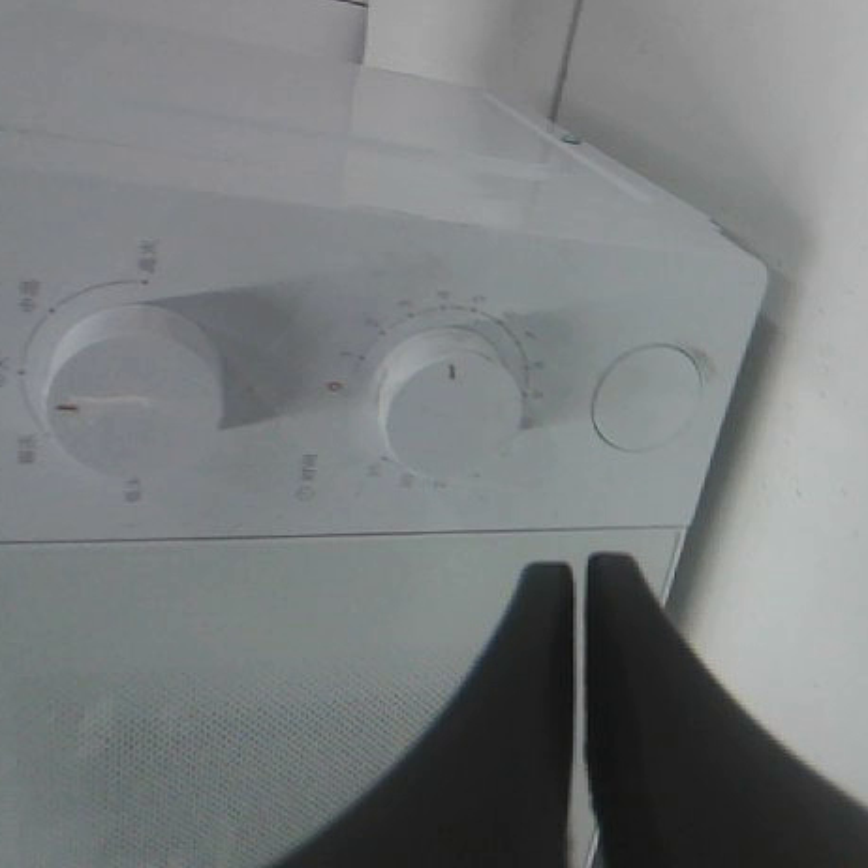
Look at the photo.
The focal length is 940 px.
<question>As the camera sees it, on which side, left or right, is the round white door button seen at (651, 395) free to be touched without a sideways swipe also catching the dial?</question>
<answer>right</answer>
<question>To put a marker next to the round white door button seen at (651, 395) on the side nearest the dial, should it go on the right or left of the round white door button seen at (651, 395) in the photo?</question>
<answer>left</answer>
